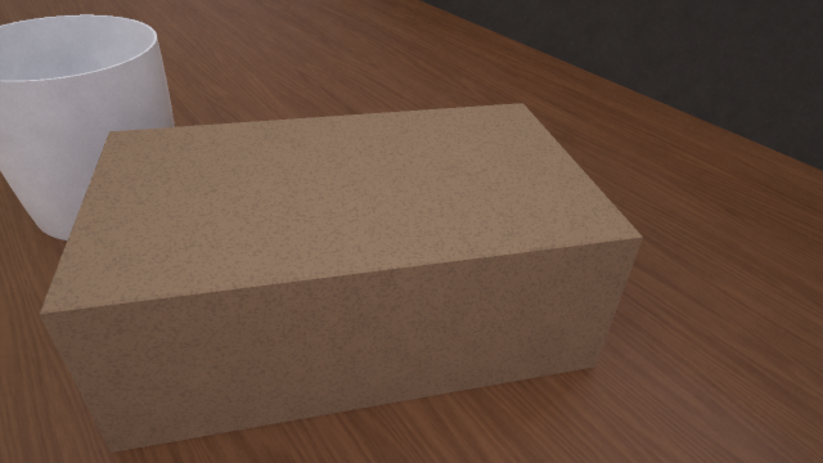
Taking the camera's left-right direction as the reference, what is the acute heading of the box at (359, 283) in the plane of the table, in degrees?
13

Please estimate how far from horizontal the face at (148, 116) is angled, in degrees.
88

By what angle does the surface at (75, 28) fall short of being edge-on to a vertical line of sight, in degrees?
0

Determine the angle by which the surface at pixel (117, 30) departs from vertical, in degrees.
0

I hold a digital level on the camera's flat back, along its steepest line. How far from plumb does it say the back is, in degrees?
38

